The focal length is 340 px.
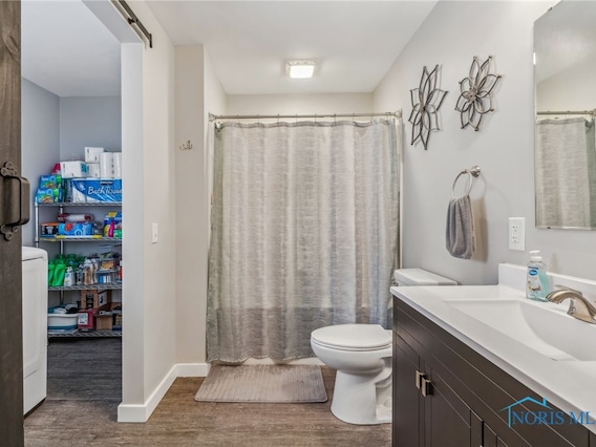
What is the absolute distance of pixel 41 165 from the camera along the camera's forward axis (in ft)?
10.8

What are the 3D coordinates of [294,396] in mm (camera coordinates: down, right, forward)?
(1124, -27, 2245)

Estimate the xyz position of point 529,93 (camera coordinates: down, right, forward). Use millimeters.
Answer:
(-489, 870, 1338)

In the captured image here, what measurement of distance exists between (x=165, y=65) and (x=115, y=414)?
224cm

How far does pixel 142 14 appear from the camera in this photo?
1968 mm

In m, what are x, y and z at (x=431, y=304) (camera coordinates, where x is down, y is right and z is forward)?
(0.27, 0.44, 1.17)

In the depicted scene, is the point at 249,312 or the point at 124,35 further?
the point at 249,312

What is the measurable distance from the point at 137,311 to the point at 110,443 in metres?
0.67

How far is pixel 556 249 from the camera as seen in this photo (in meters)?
1.24

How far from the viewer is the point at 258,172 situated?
2638 millimetres

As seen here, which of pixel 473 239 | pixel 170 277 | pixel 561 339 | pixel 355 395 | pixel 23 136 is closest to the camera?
pixel 561 339

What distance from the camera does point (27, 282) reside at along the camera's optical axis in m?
1.96

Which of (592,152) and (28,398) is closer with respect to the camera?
(592,152)

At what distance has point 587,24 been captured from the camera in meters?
1.11

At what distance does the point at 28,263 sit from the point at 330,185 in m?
2.03

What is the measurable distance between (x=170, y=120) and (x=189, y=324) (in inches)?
58.7

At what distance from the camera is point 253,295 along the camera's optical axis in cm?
263

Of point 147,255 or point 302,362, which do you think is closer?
point 147,255

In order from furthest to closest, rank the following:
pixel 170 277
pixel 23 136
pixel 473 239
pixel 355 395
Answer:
pixel 23 136 → pixel 170 277 → pixel 355 395 → pixel 473 239

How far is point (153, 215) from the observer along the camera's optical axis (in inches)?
83.0

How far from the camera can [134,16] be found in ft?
5.92

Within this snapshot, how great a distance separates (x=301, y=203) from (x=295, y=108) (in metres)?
1.43

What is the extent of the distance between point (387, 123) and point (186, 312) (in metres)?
2.08
